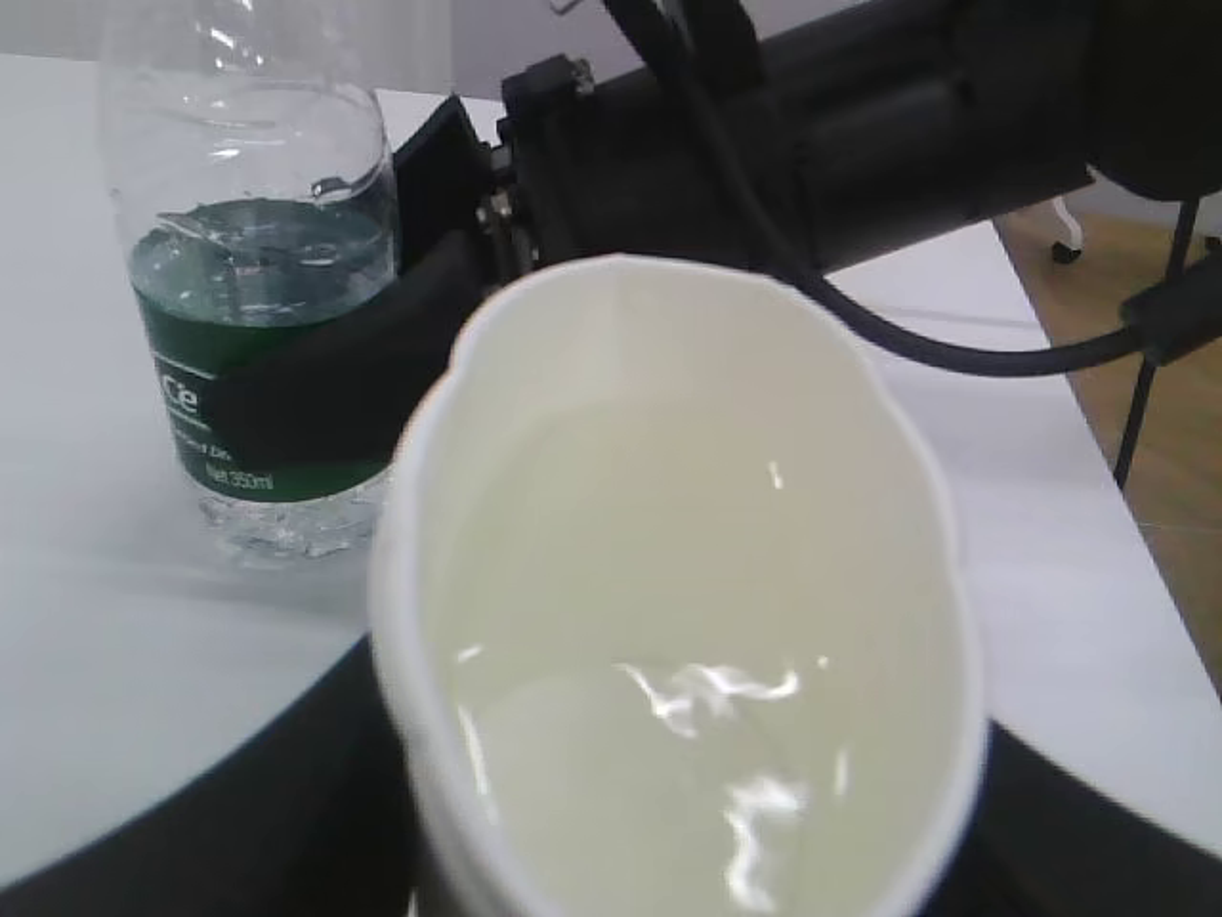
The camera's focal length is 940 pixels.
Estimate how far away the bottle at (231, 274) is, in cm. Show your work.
Actual size ~ 5.4 cm
Endpoints: (136, 294), (398, 242)
Size in pixels = sqrt((398 - 136)**2 + (294 - 242)**2) = 267 px
Distance = focal length * actual size / size in pixels = 940 * 5.4 / 267 = 19.0 cm
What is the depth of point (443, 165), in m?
0.226
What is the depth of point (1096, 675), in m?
0.247
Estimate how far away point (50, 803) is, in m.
0.203
